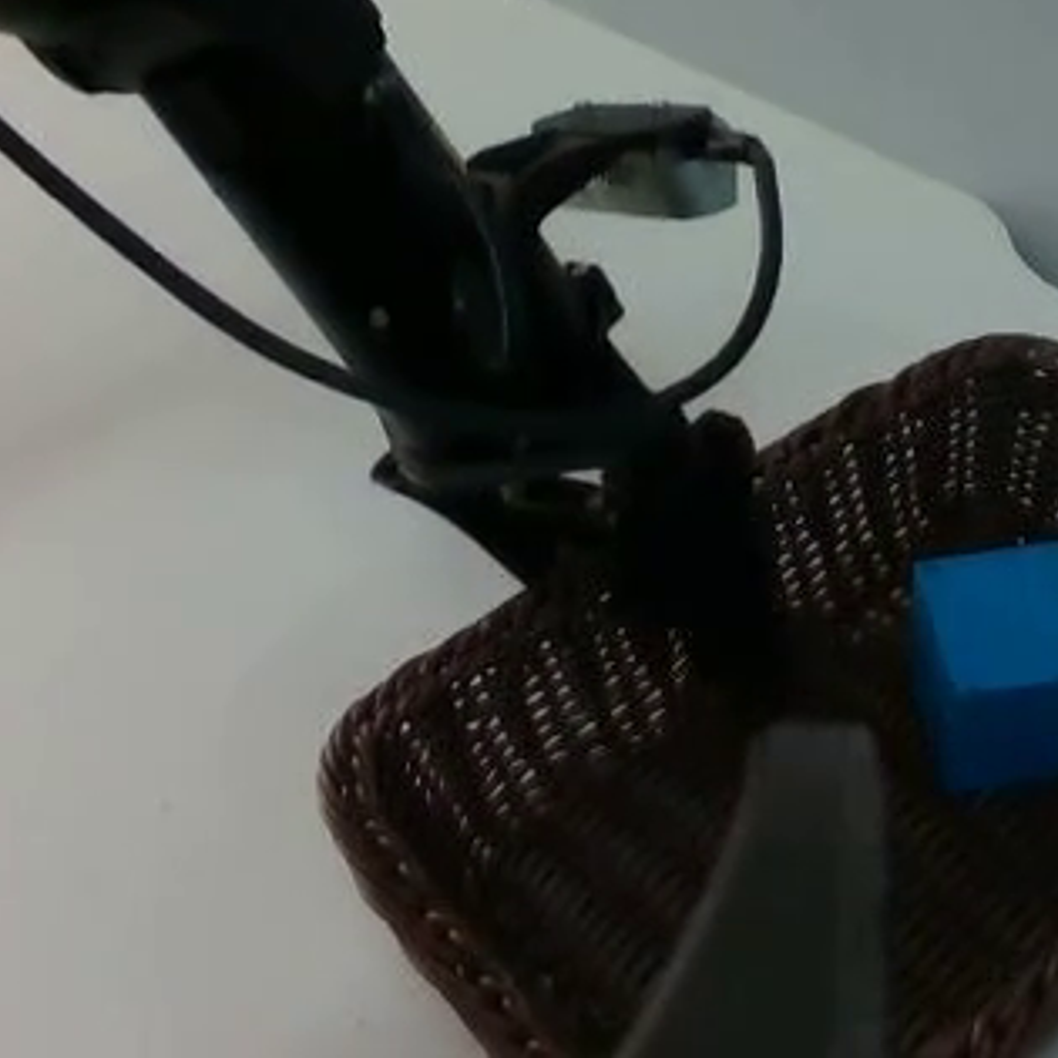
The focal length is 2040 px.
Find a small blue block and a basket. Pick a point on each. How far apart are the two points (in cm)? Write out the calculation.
Small blue block: pixel (1012, 656), depth ≈ 59.0 cm
Basket: pixel (529, 790), depth ≈ 60.8 cm
Difference across the image ≈ 14.7 cm
Depth difference = 60.8 - 59.0 = 1.8 cm
Straight-line distance = √(difference across the image² + depth difference²) = √(14.7² + 1.8²) = 14.8 cm
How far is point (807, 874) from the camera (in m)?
0.094
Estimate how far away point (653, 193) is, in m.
0.593
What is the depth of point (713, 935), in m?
0.089
